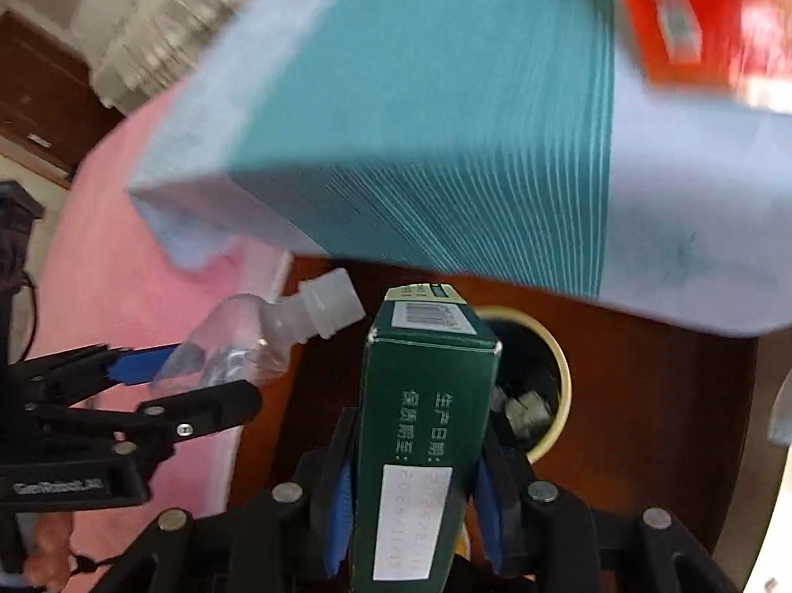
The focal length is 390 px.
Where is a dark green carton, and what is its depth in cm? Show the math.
Pixel: (424, 439)
Edge pixels: (357, 436), (480, 453)
Size in pixels = √((480 - 357)² + (453 - 436)²) = 124 px
Physical size ≈ 3.1 cm
Depth = focal length × physical size / size in pixels = 390 × 3.1 / 124 = 9.8 cm
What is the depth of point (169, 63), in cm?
122.4
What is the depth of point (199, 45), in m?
1.132
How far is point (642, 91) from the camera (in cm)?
11.7
